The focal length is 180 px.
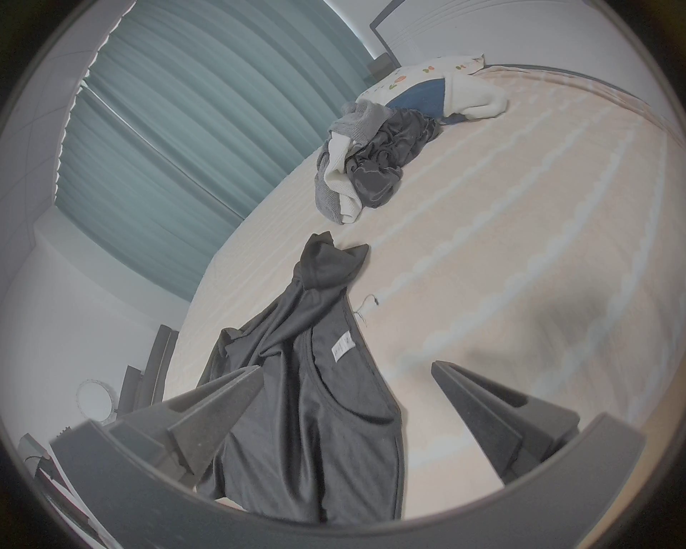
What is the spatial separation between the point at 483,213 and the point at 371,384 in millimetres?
213

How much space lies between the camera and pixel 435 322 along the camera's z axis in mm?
153

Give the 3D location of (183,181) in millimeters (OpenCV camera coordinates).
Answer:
(-1392, -819, 1196)

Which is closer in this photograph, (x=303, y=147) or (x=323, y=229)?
(x=323, y=229)

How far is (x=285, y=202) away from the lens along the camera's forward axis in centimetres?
69.7

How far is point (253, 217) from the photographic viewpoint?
1060 millimetres

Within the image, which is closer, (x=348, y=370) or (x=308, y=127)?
(x=348, y=370)

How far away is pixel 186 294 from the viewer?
6.818 feet

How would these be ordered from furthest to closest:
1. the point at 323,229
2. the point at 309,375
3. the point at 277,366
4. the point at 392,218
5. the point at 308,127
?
the point at 308,127 > the point at 323,229 > the point at 392,218 > the point at 277,366 > the point at 309,375

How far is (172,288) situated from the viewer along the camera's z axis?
194.6cm

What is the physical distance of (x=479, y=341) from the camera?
12.2 centimetres

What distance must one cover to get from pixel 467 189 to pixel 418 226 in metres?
0.084

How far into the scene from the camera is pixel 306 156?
133.0cm

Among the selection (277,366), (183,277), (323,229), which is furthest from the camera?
(183,277)

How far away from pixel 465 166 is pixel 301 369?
361 millimetres

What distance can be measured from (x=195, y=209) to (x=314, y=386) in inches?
77.04

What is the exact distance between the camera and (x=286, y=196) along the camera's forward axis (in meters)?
0.750

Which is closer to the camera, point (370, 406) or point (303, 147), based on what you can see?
point (370, 406)

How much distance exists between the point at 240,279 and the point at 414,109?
0.651 m

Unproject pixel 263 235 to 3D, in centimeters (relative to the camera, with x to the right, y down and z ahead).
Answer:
(-29.3, -14.8, 64.7)

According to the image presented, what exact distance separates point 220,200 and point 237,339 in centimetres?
159.9

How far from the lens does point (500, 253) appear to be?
141 millimetres

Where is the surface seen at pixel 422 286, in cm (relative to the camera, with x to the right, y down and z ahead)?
(8.2, 1.1, 17.9)
